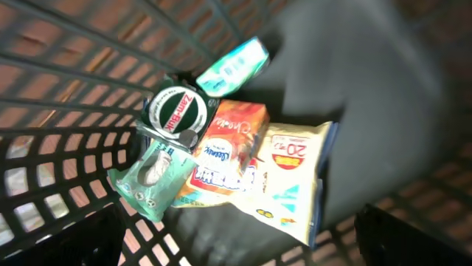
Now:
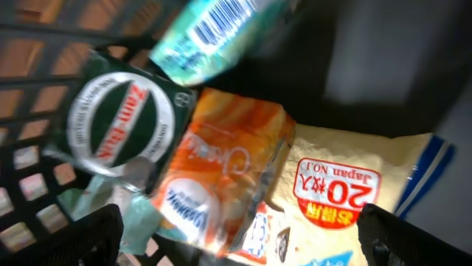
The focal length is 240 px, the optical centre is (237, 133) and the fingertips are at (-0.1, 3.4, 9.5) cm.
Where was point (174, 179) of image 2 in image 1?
[208, 140]
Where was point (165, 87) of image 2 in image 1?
[202, 96]
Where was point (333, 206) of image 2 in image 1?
[289, 156]
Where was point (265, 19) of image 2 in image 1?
[255, 68]
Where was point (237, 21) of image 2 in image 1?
[244, 67]
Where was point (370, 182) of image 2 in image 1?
[306, 143]
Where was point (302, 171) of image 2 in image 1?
[274, 140]
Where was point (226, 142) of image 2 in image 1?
[238, 119]
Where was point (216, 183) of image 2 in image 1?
[233, 138]
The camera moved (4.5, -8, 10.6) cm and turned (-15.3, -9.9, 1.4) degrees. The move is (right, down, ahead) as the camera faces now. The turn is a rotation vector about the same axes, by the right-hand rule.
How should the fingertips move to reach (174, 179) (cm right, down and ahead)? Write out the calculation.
Match in image 1: (208, 140)
Lens distortion: small
Without the rotation = (208, 140) rotated by (15.3, 9.9, -1.4) degrees = (249, 75)
Disparity in y = 75 - 179 = -104 px
Pixels from centre = 75 - 133 = -58 px
Depth = (focal length × move down - pixels from centre × move ahead) / disparity = (240 × (-8) - (-58) × 10.6) / (-104) = (-1920 - (-614.8)) / (-104) = -1305.2 / (-104) = 12.6 cm
Right of the camera = (x - centre x) × depth / focal length = (174 - 237) × 12.6 / 240 = -3.3 cm
Down from the camera = (y - centre y) × depth / focal length = (179 - 133) × 12.6 / 240 = 2.4 cm
Offset = (right, down, depth) - fingertips = (-3.3, 2.4, 12.6) - (-0.1, 3.4, 9.5) = (-3.2, -1.0, 3.1) cm
Between the fingers? no
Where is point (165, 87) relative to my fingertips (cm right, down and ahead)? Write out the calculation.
Match in image 1: (202, 96)
Lens distortion: small
Without the rotation = (202, 96) rotated by (15.3, 9.9, -1.4) degrees = (241, 27)
Disparity in x = 241 - 165 = 76 px
Pixels from centre = 241 - 237 = 4 px
Depth = (focal length × move right - pixels from centre × move ahead) / disparity = (240 × 4.5 - 4 × 10.6) / 76 = (1080 - 42.4) / 76 = 1037.6 / 76 = 13.7 cm
Right of the camera = (x - centre x) × depth / focal length = (165 - 237) × 13.7 / 240 = -4.1 cm
Down from the camera = (y - centre y) × depth / focal length = (87 - 133) × 13.7 / 240 = -2.6 cm
Offset = (right, down, depth) - fingertips = (-4.1, -2.6, 13.7) - (-0.1, 3.4, 9.5) = (-4.0, -6.0, 4.2) cm
Between the fingers? no
